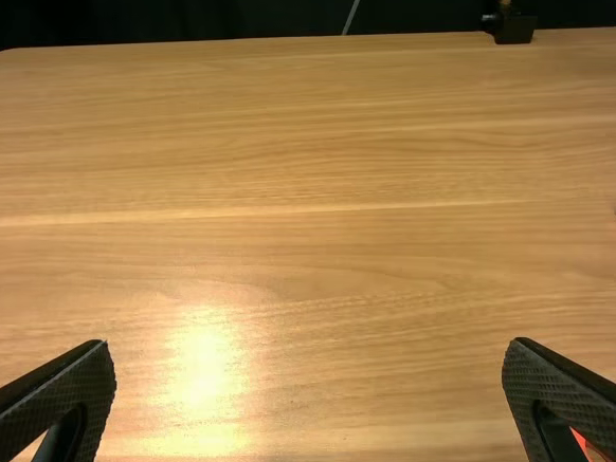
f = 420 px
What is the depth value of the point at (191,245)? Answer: It's 28.7cm away.
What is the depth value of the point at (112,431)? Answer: It's 20.0cm away.
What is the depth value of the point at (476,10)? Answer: It's 65.1cm away.
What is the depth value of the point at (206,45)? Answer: It's 54.4cm away.
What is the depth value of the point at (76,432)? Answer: It's 7.0cm away.
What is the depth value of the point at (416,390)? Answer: It's 21.2cm away.
